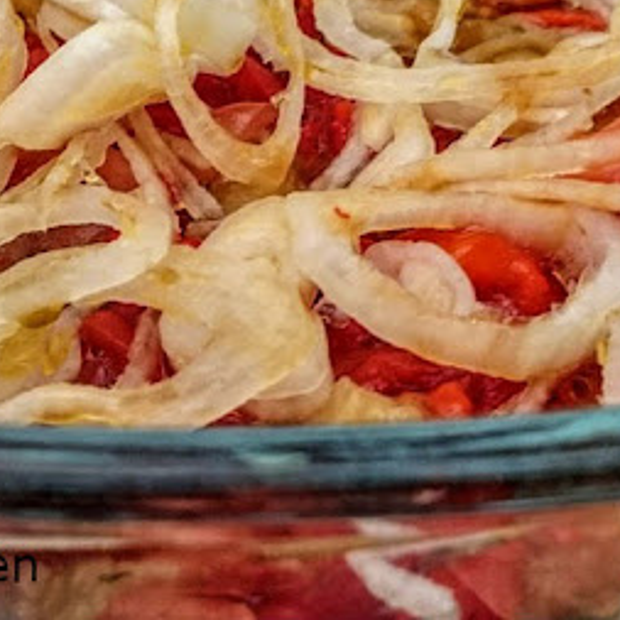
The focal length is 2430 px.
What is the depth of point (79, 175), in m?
0.33
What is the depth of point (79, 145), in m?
0.33
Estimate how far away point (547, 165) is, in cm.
32.2
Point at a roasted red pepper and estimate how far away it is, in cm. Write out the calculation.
Pixel: (412, 373)
Endpoints: (329, 344), (503, 403)
Span in the image = √((503 − 329)² + (403 − 344)²) = 184 px
Real span ≈ 2.3 cm
Distance from the camera = focal length × real span ÷ span in the image = 2430 × 2.3 ÷ 184 = 30.4 cm
